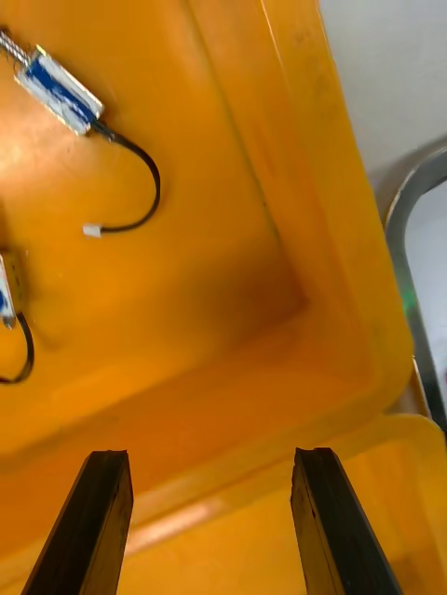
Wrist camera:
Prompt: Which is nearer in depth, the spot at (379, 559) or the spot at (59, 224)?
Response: spot at (379, 559)

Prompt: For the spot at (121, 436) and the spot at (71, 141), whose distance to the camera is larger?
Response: spot at (121, 436)

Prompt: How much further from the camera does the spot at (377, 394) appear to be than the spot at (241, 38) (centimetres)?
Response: 3.3

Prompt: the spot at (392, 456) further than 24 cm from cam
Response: No

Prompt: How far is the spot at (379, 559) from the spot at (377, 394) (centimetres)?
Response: 9.0

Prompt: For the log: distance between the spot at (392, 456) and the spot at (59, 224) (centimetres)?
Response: 20.2

